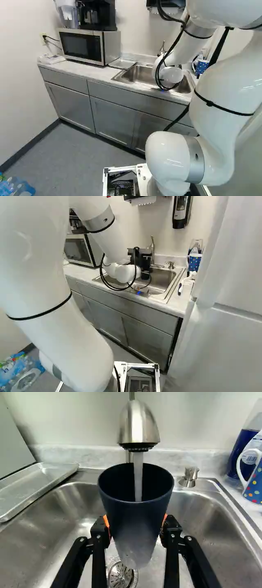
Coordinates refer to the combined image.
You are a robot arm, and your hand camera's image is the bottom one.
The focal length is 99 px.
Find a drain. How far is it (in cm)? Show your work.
Position in the image: (119, 575)
Opposite edges: (108, 572), (137, 572)
Apparent size = 137 − 108 = 29 px
Physical size ≈ 9.8 cm
Distance from the camera = focal length × physical size / apparent size = 99 × 9.8 / 29 = 33.5 cm
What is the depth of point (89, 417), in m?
0.368
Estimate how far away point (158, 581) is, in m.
0.309
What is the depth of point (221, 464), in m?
0.365
